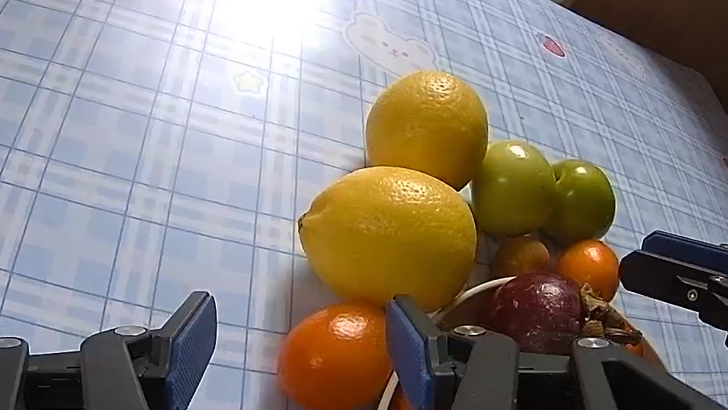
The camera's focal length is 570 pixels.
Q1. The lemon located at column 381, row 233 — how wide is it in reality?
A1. Approximately 64 mm.

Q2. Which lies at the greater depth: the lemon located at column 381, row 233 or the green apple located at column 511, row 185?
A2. The green apple.

